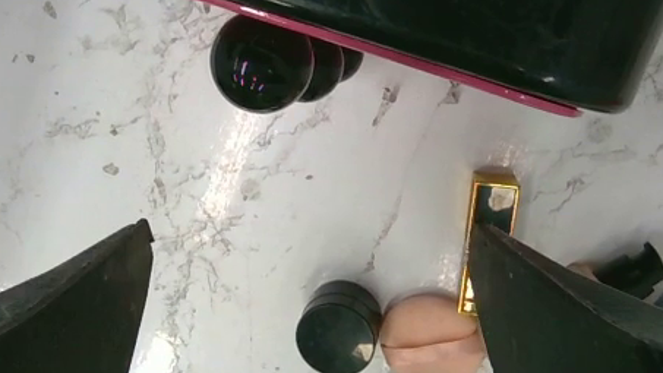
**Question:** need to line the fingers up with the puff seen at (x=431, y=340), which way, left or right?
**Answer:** Right.

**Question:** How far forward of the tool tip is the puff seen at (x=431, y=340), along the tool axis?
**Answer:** 5.0 centimeters.

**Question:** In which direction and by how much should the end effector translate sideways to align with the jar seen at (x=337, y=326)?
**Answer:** Right 1.5 centimeters.

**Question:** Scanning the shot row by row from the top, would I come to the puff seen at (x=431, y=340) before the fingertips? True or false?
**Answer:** False.

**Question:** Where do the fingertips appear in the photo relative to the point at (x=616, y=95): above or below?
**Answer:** Below.

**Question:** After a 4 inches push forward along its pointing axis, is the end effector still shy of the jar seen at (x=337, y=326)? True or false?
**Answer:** False.

